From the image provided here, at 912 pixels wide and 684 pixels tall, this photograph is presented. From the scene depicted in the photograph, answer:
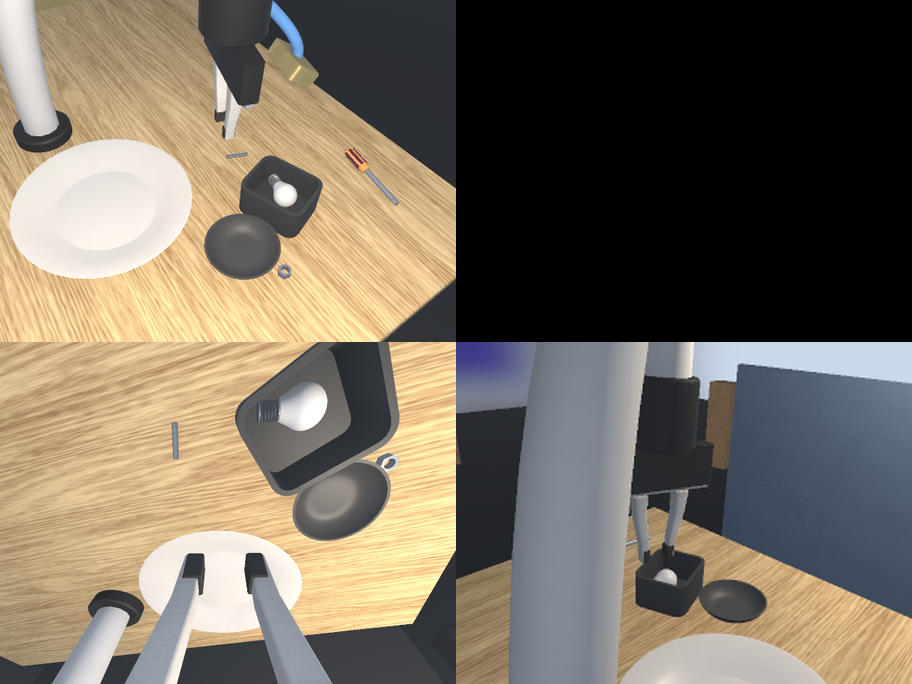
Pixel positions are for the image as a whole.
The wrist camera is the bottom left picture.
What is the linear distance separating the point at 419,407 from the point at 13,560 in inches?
21.49

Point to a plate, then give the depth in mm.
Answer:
(220, 578), 285 mm

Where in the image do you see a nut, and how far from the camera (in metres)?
[390, 463], 0.187 metres

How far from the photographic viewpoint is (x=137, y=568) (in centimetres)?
28.0

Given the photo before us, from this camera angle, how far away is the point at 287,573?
25.8 cm

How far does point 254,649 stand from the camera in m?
0.453

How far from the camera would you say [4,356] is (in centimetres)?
14.5

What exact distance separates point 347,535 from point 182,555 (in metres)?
0.216

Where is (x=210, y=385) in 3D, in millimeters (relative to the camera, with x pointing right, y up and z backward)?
(-16, 112, -155)

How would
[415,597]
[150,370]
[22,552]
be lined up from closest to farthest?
[150,370], [22,552], [415,597]

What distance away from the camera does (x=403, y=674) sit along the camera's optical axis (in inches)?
14.04

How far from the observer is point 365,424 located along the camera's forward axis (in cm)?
14.8

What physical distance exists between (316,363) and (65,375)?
8.39 inches

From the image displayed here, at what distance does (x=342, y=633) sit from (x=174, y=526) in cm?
49.5

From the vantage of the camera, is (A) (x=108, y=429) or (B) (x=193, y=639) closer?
(A) (x=108, y=429)

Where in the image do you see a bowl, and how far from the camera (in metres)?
[342,502], 0.211 metres

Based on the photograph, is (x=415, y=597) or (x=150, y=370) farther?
(x=415, y=597)

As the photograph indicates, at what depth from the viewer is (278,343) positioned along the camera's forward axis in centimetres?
14.0

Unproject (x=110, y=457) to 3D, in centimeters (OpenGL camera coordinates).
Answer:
(-12.5, 6.0, -18.8)

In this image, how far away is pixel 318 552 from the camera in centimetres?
25.9

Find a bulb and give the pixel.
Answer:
(295, 407)

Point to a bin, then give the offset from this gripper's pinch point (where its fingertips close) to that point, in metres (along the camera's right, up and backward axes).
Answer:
[342, 424], offset (0.111, 0.113, -0.065)
